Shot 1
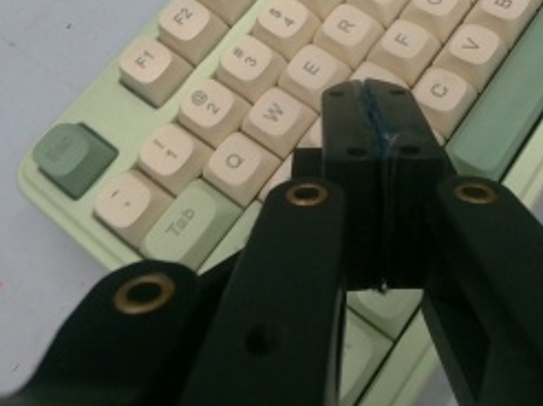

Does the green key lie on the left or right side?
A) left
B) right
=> A
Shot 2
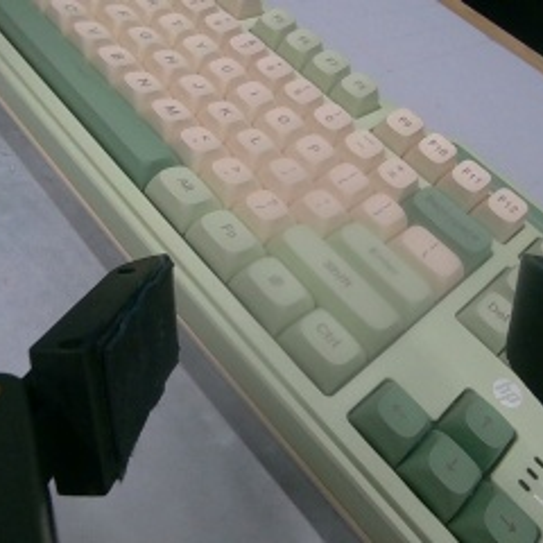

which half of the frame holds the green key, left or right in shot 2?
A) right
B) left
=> A
